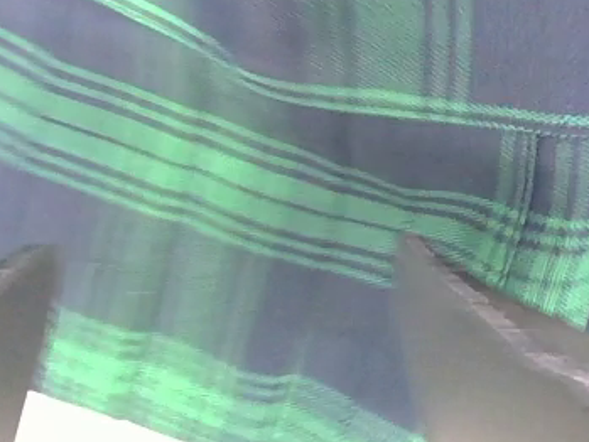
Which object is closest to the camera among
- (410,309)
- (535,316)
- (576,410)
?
(576,410)

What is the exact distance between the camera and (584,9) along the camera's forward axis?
0.16 meters

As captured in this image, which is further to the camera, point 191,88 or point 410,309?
point 191,88

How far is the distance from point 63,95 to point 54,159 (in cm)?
2.1

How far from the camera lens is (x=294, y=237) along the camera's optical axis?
0.20m

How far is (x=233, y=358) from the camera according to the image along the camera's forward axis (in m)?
0.22

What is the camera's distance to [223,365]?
0.727 feet

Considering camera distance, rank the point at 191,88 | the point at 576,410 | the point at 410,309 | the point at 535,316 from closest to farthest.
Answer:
the point at 576,410 → the point at 535,316 → the point at 410,309 → the point at 191,88

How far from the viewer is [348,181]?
194mm

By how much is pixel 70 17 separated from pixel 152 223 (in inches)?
2.61

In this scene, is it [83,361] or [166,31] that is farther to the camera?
[83,361]

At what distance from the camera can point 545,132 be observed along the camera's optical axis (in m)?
0.17

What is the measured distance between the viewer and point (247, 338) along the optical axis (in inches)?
8.52

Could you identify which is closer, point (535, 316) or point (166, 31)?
point (535, 316)

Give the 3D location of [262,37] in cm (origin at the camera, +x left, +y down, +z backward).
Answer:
(0.9, -4.8, -17.3)

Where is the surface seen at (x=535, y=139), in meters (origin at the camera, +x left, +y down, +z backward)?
(-0.061, -0.021, -0.172)

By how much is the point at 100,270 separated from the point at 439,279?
0.13 m

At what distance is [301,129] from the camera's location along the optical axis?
0.19 metres

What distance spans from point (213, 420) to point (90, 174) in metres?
0.09

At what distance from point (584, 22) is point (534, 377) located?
0.11 meters

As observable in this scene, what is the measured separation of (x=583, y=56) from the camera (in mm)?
163

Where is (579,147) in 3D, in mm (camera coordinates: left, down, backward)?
(-71, -19, -170)
